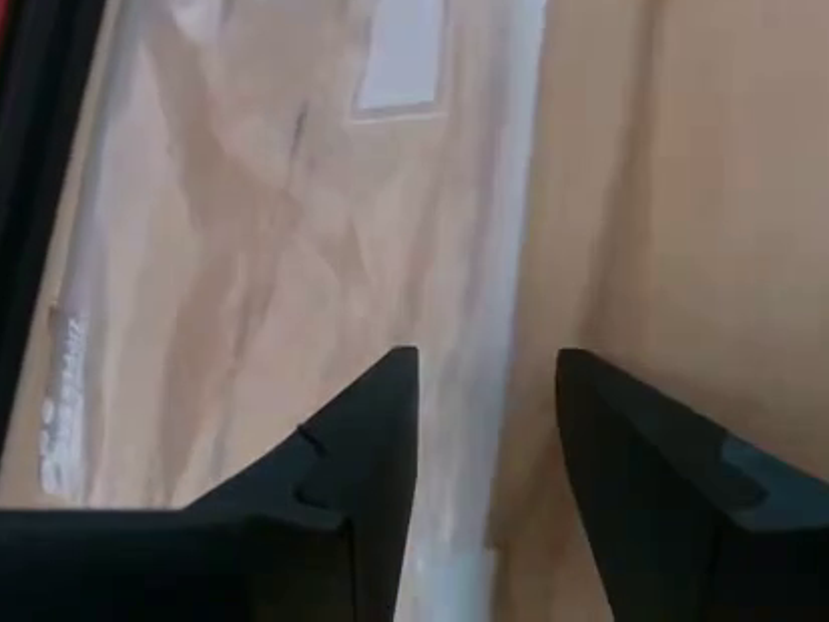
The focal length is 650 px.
<question>vertical gripper-frame offset to the white label @ 404,61? Round it.</question>
<answer>5 cm up</answer>
<question>Right or left: which way to slide the gripper toward the white label @ 404,61?</question>
<answer>Left</answer>
